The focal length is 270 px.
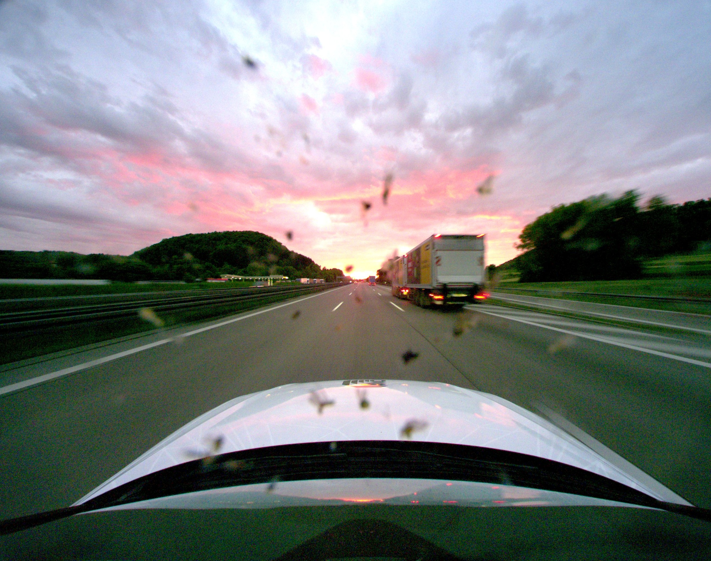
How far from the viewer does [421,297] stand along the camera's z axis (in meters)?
15.7

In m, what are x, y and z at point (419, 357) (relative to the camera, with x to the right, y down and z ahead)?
(1.20, 1.59, 5.42)

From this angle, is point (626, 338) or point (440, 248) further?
point (440, 248)

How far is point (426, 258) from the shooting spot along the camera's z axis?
1396 cm

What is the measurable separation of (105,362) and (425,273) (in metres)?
12.5

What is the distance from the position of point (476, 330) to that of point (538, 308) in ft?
34.5

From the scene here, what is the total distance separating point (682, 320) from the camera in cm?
1071

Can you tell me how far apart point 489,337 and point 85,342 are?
10205 millimetres

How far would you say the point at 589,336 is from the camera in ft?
24.2

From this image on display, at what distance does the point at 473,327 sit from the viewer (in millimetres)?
8944

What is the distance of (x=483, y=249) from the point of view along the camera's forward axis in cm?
1183

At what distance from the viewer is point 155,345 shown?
678 centimetres

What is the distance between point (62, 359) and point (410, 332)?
8.20 meters

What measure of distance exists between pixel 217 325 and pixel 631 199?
7142 cm

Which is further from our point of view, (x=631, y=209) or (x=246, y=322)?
(x=631, y=209)

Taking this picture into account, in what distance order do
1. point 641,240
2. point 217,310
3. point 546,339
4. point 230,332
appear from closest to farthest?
point 546,339
point 230,332
point 217,310
point 641,240

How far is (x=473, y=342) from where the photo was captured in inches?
264

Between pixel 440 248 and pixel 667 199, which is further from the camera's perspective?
pixel 667 199

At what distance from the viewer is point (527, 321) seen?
10.2m

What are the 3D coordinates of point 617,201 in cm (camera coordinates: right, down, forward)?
(5130, -1524, 5303)

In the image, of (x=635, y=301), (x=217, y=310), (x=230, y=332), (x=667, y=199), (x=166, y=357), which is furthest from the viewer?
(x=667, y=199)

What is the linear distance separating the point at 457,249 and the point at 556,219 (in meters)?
77.6

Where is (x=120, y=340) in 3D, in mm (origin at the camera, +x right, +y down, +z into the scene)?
(-6379, 1609, 7077)
